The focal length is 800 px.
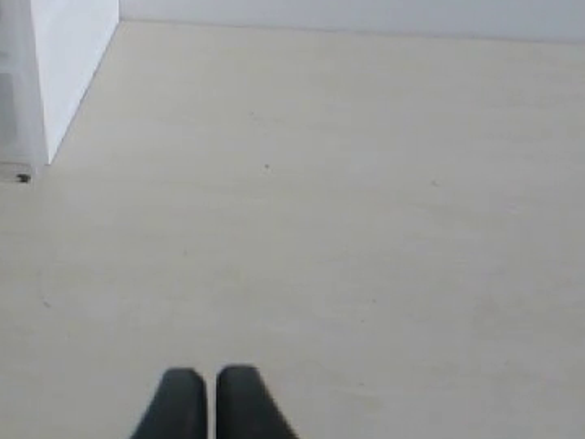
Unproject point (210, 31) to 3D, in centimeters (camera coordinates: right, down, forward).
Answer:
(-6.9, -15.9, 67.3)

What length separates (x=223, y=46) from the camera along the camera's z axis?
0.651m

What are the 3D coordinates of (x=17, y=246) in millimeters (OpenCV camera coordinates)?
(-149, 15, 422)

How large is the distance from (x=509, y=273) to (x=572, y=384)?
78mm

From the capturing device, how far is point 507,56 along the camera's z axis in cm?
66.9

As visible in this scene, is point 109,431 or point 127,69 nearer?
point 109,431

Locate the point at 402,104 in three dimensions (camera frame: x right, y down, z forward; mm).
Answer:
(79, -83, 588)

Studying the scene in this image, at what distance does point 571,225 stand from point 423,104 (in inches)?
6.07

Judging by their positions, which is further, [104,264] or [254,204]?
[254,204]

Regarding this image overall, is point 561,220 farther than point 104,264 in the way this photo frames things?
Yes

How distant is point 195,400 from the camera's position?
103 millimetres

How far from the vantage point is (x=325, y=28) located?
26.64 inches

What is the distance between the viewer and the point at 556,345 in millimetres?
398

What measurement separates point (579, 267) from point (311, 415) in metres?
0.186

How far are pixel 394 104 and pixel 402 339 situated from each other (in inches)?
9.53

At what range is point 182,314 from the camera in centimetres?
39.1

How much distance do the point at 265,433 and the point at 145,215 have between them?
0.370 metres

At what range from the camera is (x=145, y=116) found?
0.548m

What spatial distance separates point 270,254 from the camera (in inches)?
17.14

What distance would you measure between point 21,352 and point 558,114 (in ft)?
1.353

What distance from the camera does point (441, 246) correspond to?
45.5cm

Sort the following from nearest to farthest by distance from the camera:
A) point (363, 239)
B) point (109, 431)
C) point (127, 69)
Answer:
point (109, 431)
point (363, 239)
point (127, 69)

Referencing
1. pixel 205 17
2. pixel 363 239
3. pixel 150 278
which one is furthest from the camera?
pixel 205 17
